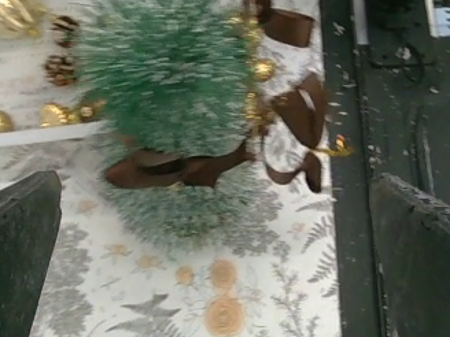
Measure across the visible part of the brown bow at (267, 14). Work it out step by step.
Actual size ≈ 5.4 cm
Edge pixels: (242, 1), (309, 38)
Size in the image = sqrt((309 - 242)^2 + (38 - 1)^2) = 77 px
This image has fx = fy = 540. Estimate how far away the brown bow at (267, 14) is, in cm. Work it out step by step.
Distance = focal length * actual size / size in the image = 540 * 5.4 / 77 = 37.9 cm
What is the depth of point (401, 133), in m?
0.576
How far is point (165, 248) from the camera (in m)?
0.564
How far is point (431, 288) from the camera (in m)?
0.106
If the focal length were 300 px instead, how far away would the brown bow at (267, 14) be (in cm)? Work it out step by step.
Distance = focal length * actual size / size in the image = 300 * 5.4 / 77 = 21.0 cm
